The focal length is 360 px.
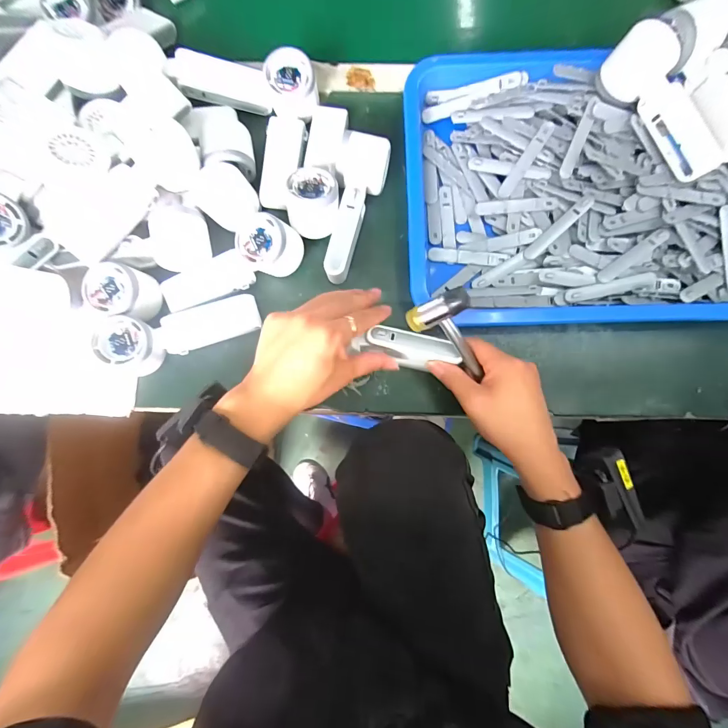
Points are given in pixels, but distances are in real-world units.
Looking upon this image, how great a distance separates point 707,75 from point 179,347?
64.2 cm

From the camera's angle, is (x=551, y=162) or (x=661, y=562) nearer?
(x=551, y=162)

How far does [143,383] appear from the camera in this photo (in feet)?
1.370

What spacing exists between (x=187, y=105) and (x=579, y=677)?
0.691 m

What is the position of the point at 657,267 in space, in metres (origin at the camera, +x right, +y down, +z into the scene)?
(0.322, -0.106, 0.392)

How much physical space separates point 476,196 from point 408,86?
15.1 cm

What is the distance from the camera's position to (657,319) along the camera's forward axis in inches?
15.64

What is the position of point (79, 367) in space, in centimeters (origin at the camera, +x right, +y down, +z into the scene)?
(-46.3, 0.5, 58.1)

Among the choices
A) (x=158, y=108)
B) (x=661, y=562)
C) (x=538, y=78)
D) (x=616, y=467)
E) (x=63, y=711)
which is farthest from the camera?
(x=661, y=562)

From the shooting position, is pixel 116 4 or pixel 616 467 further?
pixel 116 4

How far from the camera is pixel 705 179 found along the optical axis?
398mm

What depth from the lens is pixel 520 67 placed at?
1.392 ft

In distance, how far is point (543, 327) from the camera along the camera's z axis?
42.0 cm

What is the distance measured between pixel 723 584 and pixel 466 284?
0.456 metres

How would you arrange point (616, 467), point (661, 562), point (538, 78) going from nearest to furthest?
point (616, 467), point (538, 78), point (661, 562)

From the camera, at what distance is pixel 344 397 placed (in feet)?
1.328

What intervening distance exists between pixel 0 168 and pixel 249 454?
386mm

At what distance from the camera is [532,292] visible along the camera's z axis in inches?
15.76

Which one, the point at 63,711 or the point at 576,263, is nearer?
the point at 63,711

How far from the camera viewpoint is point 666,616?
1.520 feet

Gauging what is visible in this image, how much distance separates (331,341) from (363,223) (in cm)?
20.1

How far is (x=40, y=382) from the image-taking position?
1.799 feet

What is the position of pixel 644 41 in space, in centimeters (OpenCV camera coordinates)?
(30.0, -34.5, 38.2)
